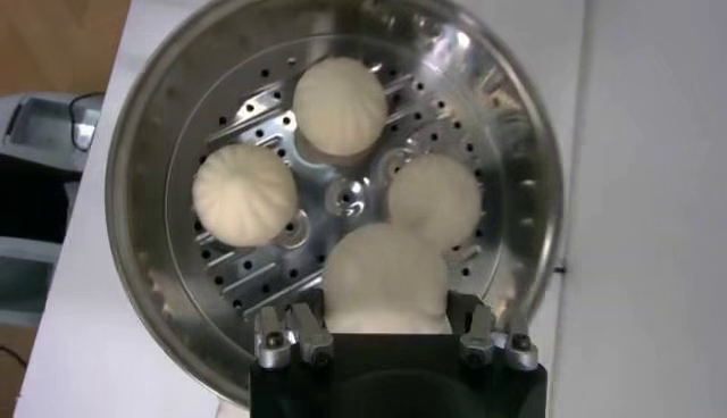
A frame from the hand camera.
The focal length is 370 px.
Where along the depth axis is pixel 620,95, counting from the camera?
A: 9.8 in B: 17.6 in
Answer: B: 17.6 in
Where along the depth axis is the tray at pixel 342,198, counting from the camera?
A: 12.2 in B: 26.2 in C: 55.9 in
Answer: A: 12.2 in
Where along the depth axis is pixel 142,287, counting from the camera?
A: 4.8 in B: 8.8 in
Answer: B: 8.8 in
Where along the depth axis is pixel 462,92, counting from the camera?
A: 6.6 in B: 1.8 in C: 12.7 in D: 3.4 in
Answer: C: 12.7 in
